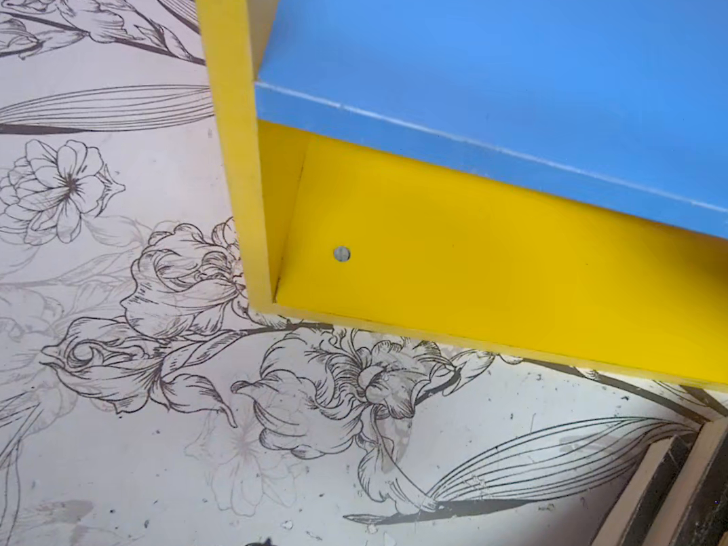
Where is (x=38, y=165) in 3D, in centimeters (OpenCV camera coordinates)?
(-17.4, -5.3, 28.0)

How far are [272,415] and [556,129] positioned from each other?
177 millimetres

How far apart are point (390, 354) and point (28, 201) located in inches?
8.05

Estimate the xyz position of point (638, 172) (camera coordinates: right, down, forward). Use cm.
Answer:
(8.9, -3.0, 14.1)

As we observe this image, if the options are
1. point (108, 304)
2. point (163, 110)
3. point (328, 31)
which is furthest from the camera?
point (163, 110)

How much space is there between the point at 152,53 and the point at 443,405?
0.924 ft

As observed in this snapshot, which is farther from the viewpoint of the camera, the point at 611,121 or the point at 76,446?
the point at 76,446

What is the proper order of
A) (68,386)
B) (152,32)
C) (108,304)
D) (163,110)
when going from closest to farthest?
(68,386) < (108,304) < (163,110) < (152,32)

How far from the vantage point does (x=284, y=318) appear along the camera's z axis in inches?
10.13

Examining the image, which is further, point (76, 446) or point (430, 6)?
point (76, 446)

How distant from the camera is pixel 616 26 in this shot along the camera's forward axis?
0.176 m

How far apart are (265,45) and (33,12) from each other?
0.913 feet

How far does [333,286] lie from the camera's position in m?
0.257

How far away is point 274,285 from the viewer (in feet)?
0.792

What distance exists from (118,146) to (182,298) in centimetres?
10.1

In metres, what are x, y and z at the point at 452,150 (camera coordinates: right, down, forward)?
(0.027, -0.034, 0.137)

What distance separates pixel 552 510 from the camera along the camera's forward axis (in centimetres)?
22.6

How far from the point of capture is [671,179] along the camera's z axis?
0.142 m

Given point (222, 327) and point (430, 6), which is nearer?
point (430, 6)

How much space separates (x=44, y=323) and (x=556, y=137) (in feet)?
0.796

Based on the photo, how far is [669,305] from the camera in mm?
284

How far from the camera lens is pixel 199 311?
25.3 centimetres

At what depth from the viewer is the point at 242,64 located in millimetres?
126
